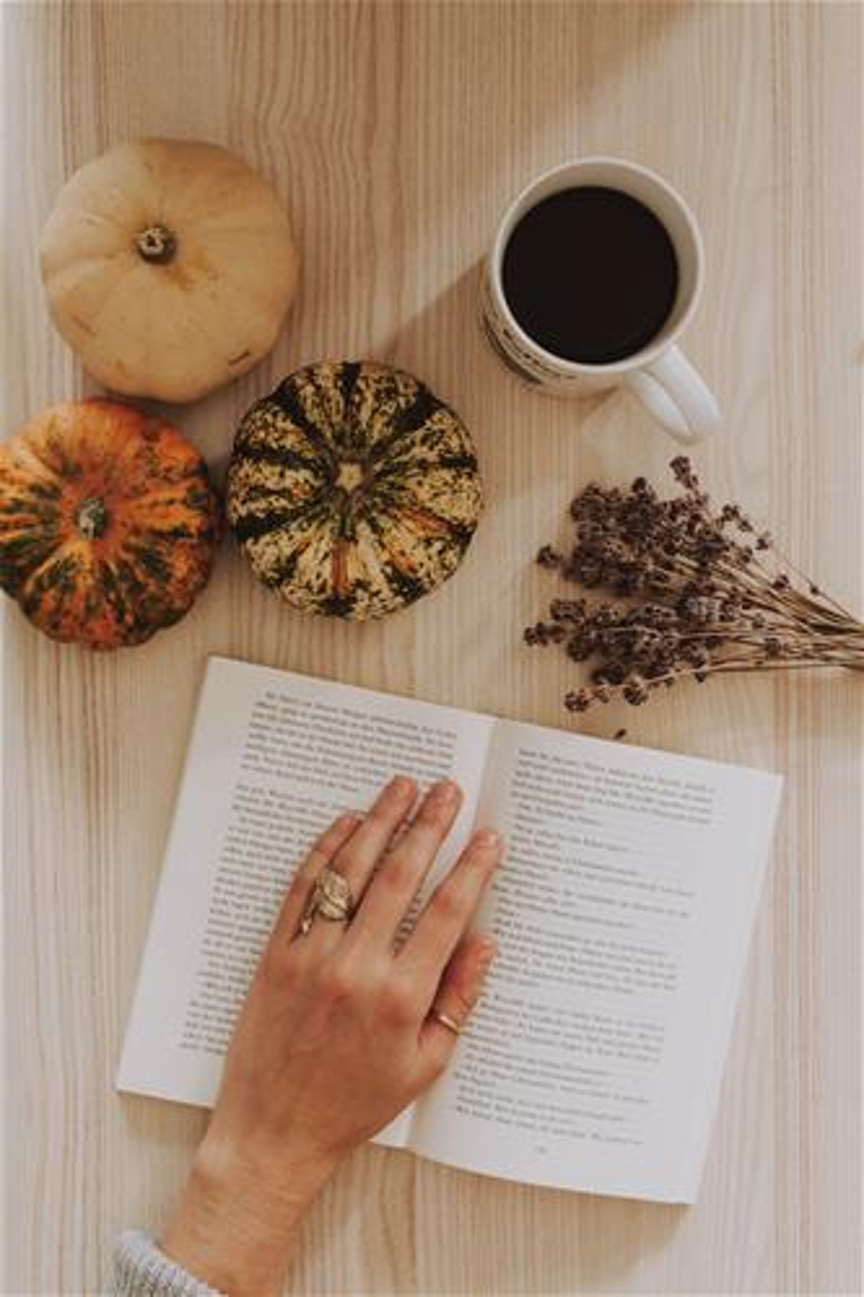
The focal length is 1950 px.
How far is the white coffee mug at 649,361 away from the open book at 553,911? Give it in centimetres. around 24.8 cm
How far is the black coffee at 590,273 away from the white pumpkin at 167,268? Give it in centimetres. around 16.8 cm
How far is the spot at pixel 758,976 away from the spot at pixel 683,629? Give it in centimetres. around 16.2 cm
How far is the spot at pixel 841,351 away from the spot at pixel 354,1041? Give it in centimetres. around 36.9 cm
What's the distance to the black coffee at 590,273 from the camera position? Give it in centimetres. around 77.9 cm
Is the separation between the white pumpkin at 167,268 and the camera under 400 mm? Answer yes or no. no
